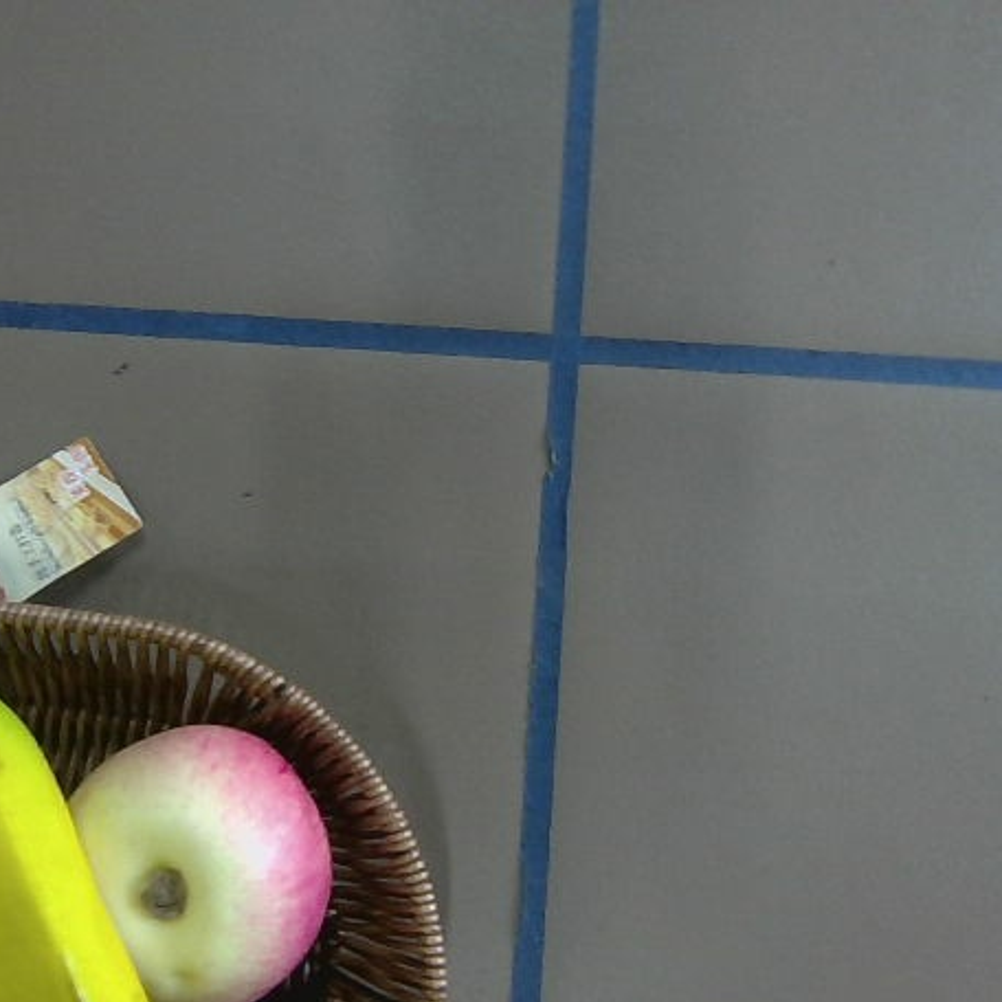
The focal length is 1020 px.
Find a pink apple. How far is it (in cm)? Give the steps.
Pixel: (198, 825)
Endpoints: (156, 736), (272, 987)
Size in the image = √((272 - 156)² + (987 - 736)²) = 277 px
True size ≈ 7.7 cm
Depth = focal length · true size / size in the image = 1020 · 7.7 / 277 = 28.4 cm
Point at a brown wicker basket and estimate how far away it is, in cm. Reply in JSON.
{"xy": [97, 682], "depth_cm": 33.9}
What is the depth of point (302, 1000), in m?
0.337
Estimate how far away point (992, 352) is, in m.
0.357
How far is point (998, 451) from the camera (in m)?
0.354
